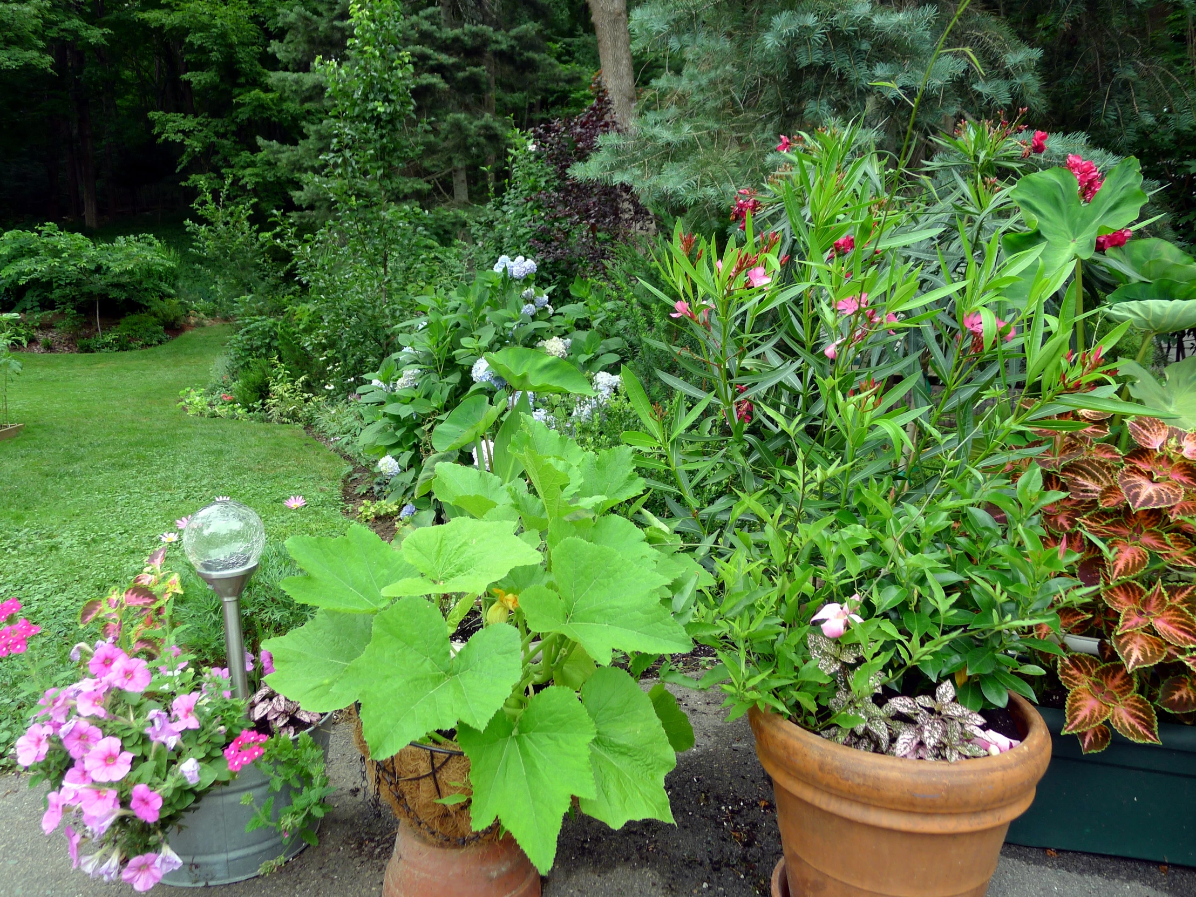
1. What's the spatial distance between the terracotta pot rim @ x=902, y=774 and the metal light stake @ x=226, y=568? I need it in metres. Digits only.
0.991
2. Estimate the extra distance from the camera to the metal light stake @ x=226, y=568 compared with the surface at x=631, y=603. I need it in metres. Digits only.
0.318
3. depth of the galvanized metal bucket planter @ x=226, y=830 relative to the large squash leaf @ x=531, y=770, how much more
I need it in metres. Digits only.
0.334
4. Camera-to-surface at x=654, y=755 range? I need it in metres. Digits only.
1.052
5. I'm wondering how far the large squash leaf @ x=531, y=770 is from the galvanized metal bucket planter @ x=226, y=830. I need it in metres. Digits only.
0.624
